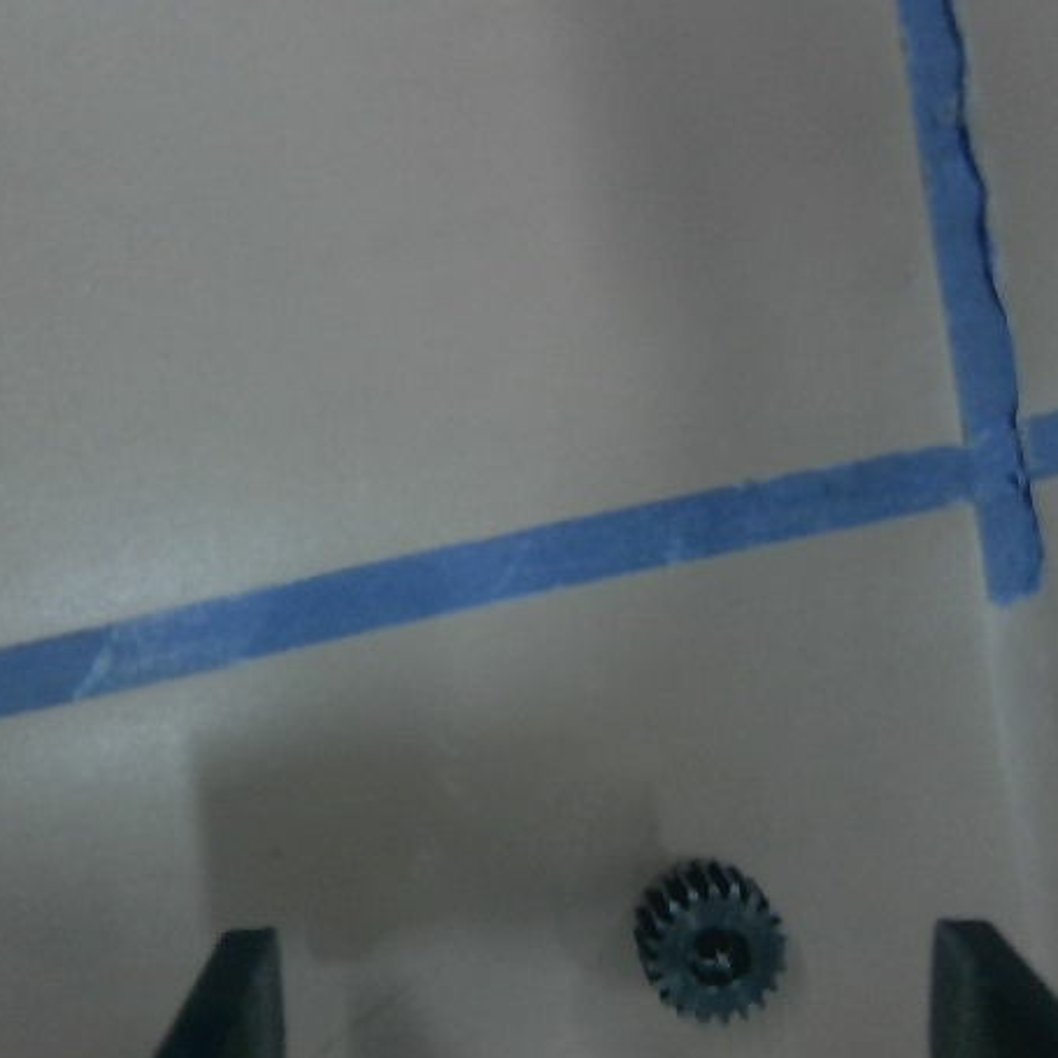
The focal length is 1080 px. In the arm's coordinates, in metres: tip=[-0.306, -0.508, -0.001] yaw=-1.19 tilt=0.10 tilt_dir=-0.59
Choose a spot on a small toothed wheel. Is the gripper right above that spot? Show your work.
Small toothed wheel: pixel (708, 935)
Spot straight below the gripper: (590, 926)
Offset right in the picture ≈ 0.017 m
Offset up in the picture ≈ 0.000 m
Picture right, in the arm's axes = (cos(yaw), sin(yaw)) = (cos(-1.19), sin(-1.19)) = (0.372, -0.928)
Picture up, in the arm's axes = (-sin(yaw), cos(yaw)) = (0.928, 0.372)
Move = offset right × picture right + offset up × picture up = 0.017 × (0.372, -0.928) + 0.000 × (0.928, 0.372) = (0.006, -0.016) m
Target = tip + move = (-0.306, -0.508) + (0.006, -0.016) = (-0.300, -0.524) m
Distance to move = √(0.006² + (-0.016)²) = 0.017 m
Lined up (within 0.02 m)? 0.017 < 0.02, so yes
